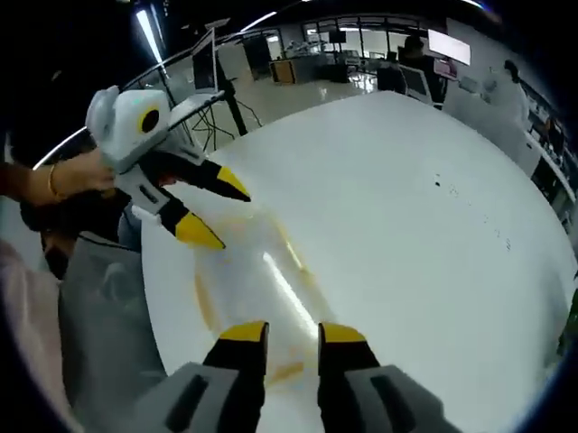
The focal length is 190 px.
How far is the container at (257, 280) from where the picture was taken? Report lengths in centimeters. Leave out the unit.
25.6
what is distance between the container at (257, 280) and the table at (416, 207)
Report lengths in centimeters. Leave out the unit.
28.5
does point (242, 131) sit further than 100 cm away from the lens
no
